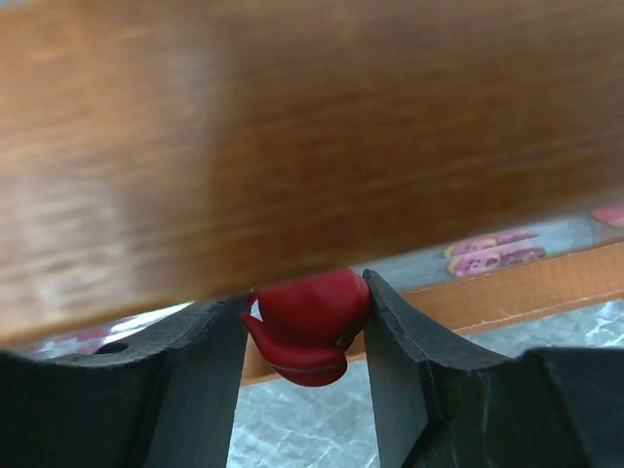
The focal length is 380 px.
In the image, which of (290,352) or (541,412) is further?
(290,352)

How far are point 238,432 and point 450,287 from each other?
0.778ft

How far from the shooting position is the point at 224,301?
0.111 m

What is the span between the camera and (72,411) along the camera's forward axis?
0.158 ft

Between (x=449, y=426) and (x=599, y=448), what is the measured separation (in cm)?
3.2

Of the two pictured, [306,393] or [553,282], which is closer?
[553,282]

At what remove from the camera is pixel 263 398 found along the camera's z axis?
0.307 m

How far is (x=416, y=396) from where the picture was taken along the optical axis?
65 mm

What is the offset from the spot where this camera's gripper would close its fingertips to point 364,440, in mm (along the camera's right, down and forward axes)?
(41, 148, 154)

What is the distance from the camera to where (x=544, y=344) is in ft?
1.004

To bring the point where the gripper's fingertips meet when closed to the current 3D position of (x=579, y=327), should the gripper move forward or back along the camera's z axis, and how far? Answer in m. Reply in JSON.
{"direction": "forward", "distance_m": 0.156}

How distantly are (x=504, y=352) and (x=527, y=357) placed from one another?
311 mm

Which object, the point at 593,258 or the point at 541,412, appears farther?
the point at 593,258

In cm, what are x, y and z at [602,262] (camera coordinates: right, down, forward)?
(11.4, 1.2, 15.3)

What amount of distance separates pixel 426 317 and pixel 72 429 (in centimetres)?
7.4

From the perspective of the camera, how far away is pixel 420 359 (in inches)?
2.62

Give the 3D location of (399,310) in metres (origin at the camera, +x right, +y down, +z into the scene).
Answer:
(0.021, 0.020, 0.099)

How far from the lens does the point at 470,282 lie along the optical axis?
0.507ft

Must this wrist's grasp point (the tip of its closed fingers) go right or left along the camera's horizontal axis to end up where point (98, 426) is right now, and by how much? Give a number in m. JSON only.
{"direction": "left", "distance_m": 0.026}

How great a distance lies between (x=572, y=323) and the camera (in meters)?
0.306

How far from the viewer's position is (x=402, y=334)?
0.275 ft

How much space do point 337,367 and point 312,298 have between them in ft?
0.069

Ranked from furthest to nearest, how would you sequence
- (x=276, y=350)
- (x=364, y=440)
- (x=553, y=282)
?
(x=364, y=440) → (x=553, y=282) → (x=276, y=350)

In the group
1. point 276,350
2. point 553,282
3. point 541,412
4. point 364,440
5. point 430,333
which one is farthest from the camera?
point 364,440

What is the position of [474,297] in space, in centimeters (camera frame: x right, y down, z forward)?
(6.2, 2.7, 15.4)

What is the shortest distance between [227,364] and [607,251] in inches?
6.02

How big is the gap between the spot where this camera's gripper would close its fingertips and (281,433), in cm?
21.3
